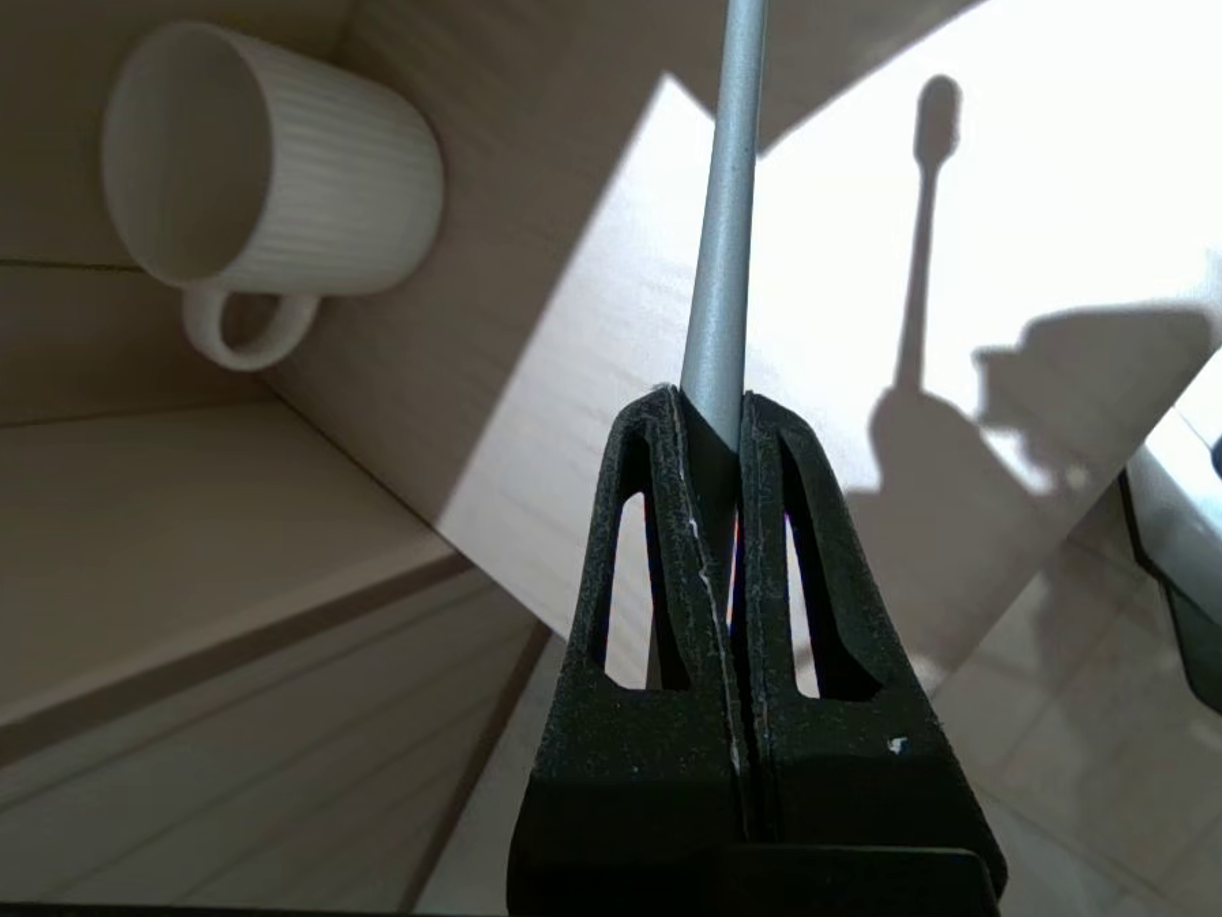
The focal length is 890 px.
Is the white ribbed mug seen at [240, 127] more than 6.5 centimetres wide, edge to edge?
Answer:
Yes
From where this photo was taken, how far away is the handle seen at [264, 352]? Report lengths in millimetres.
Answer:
367 millimetres
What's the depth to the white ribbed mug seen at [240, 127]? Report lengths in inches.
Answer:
13.1 inches
